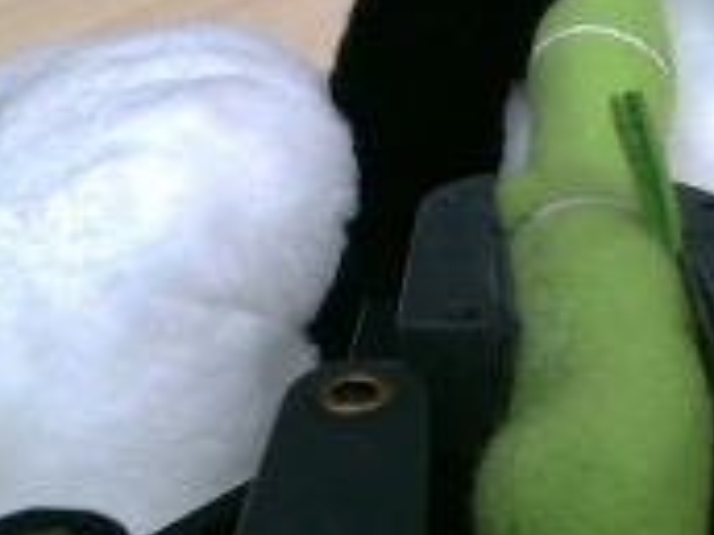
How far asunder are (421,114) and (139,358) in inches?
1.92

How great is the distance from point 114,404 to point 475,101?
57 mm

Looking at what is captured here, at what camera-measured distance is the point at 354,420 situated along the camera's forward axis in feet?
0.227

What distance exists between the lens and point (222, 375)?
92 mm

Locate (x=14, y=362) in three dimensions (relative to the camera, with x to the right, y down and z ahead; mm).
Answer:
(-30, 8, 88)

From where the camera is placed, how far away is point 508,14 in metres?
0.108

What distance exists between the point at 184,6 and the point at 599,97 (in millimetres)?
222

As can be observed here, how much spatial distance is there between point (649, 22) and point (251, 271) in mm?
54

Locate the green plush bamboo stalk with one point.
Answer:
[595,400]

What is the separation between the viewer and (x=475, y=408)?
0.076 meters

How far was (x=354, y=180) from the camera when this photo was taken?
11.3cm

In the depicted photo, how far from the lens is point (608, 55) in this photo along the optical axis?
0.095 metres

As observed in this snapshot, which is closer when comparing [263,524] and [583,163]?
[263,524]

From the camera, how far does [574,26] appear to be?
9.8cm

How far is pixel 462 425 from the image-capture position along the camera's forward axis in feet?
0.251

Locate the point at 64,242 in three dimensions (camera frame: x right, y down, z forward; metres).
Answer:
(-0.027, -0.003, 0.091)
